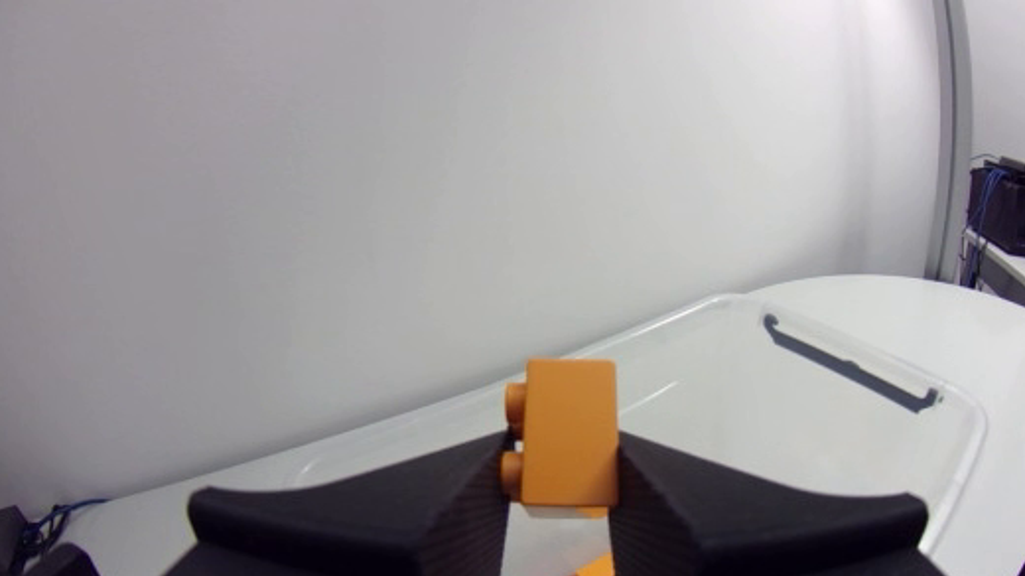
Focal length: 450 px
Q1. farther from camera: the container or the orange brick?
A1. container

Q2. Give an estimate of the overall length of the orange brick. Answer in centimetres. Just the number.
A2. 3.2

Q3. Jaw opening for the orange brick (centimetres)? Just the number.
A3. 2.1

